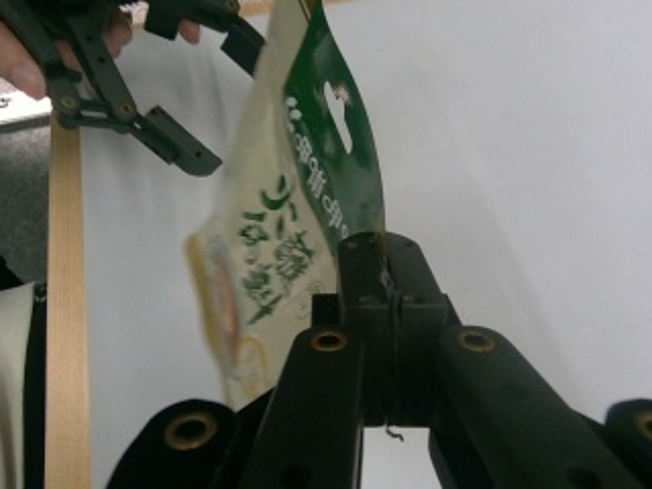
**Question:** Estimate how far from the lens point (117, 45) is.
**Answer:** roughly 237 millimeters

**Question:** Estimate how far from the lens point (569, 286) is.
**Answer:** roughly 256 millimeters

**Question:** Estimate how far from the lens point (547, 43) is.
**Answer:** roughly 328 millimeters

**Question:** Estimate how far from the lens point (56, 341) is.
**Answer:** roughly 251 millimeters

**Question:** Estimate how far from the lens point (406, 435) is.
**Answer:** roughly 225 millimeters

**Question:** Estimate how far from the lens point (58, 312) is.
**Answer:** roughly 257 millimeters

